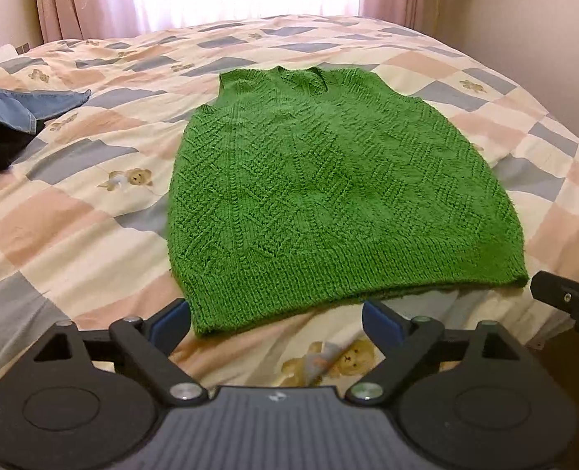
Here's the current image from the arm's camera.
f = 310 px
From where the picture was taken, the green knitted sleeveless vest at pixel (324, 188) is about 320 millimeters away.
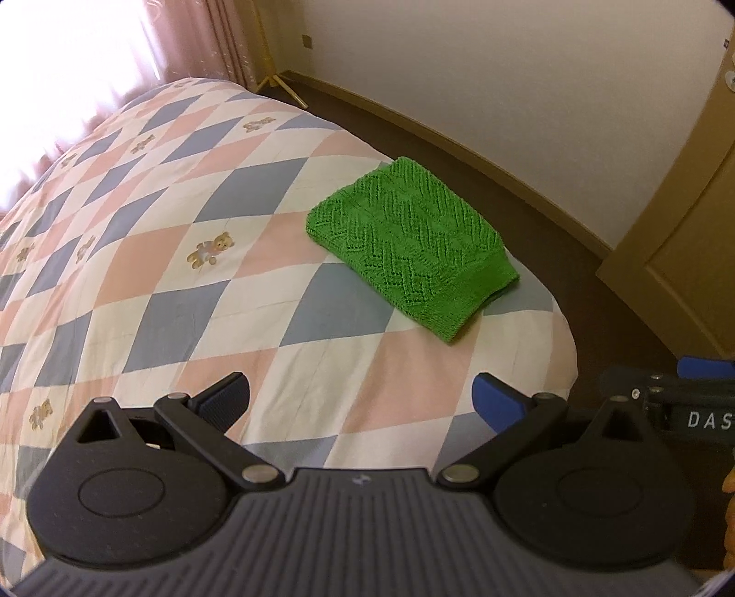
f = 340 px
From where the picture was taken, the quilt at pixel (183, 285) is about 494 millimeters away.
